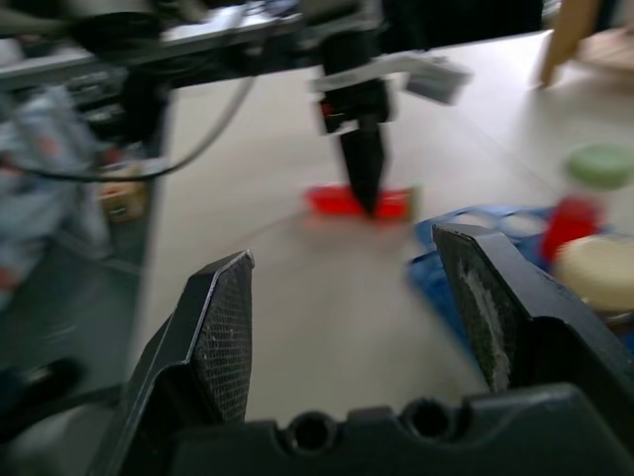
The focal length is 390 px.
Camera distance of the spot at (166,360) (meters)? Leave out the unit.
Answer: 0.062
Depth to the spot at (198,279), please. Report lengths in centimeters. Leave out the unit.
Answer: 7.9
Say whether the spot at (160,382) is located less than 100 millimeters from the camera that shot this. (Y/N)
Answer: Y
